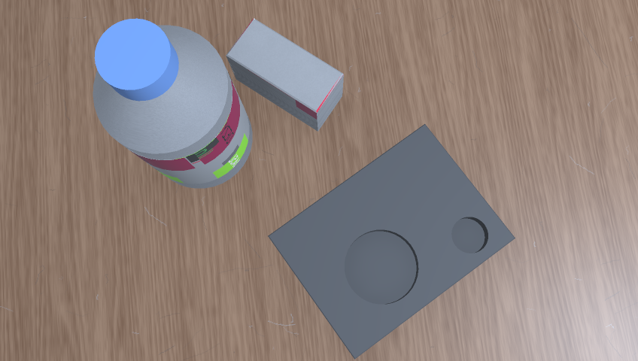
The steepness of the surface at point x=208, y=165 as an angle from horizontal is 90 deg.
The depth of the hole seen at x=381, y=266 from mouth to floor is 0.8 centimeters.
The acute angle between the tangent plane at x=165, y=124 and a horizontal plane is 54 deg.
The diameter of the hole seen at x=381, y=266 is 3.9 centimeters.
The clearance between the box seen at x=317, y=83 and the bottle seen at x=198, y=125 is 1.1 centimeters.
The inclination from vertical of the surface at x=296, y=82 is 90 deg.
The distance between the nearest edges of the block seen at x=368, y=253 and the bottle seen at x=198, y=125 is 4.5 centimeters.
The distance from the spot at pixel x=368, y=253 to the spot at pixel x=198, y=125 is 11.9 centimeters.
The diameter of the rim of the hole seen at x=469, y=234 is 2.0 centimeters.
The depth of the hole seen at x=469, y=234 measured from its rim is 0.7 centimeters.
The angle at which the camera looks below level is 79 deg.
